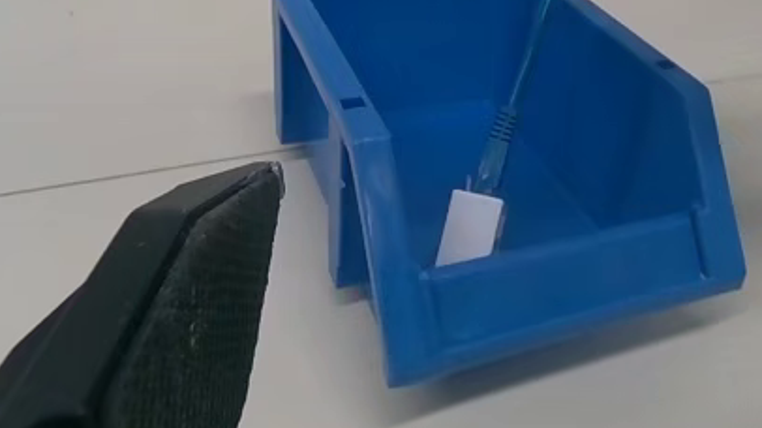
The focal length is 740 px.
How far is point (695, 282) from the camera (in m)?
0.235
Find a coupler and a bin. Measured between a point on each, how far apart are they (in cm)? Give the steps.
Coupler: pixel (473, 224), depth ≈ 26.6 cm
Bin: pixel (629, 106), depth ≈ 27.0 cm
Difference in the image plane ≈ 7.1 cm
Depth difference = 27.0 − 26.6 = 0.4 cm
Distance = √(difference in the image plane² + depth difference²) = √(7.1² + 0.4²) = 7.1 cm
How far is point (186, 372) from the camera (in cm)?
7.0
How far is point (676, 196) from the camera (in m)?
0.253
